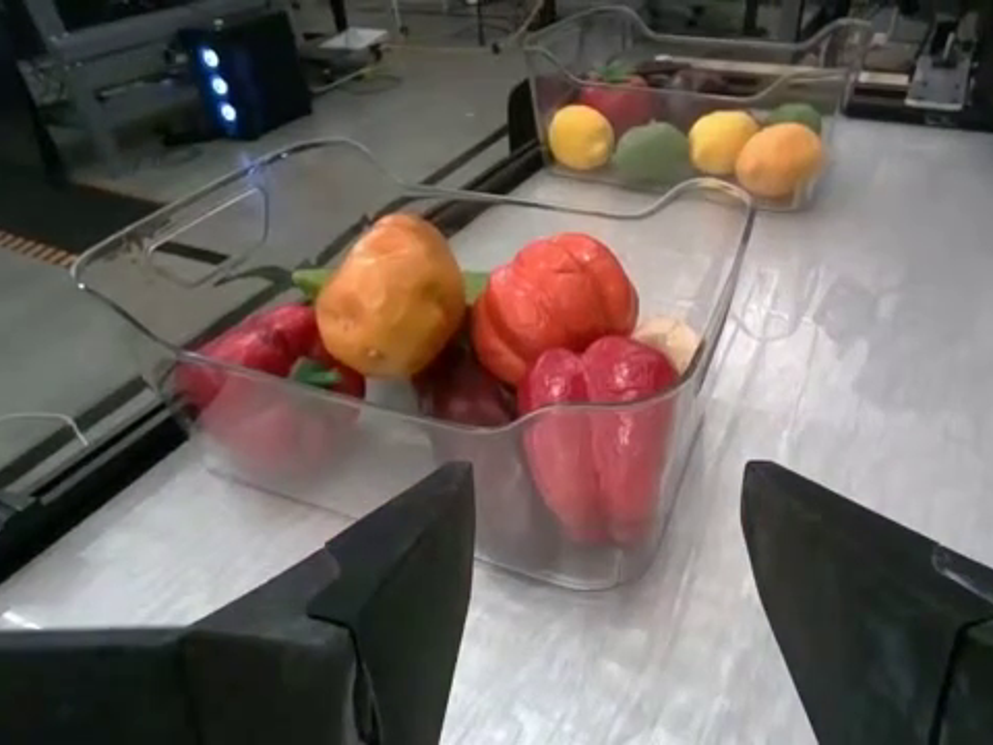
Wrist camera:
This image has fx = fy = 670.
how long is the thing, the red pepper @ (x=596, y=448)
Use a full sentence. In real life, the red pepper @ (x=596, y=448) is about 8.1 cm long.
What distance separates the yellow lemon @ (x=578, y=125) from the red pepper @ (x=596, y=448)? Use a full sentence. In the real scene, the yellow lemon @ (x=578, y=125) and the red pepper @ (x=596, y=448) are separated by 39.8 cm, point to point.
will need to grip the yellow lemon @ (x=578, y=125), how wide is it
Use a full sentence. The yellow lemon @ (x=578, y=125) has a width of 5.6 cm.
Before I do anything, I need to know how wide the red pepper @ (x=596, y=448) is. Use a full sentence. Width-wise, the red pepper @ (x=596, y=448) comes in at 5.2 cm.
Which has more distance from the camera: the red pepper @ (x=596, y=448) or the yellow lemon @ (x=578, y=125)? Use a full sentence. Of the yellow lemon @ (x=578, y=125) and the red pepper @ (x=596, y=448), the more remote from the camera is the yellow lemon.
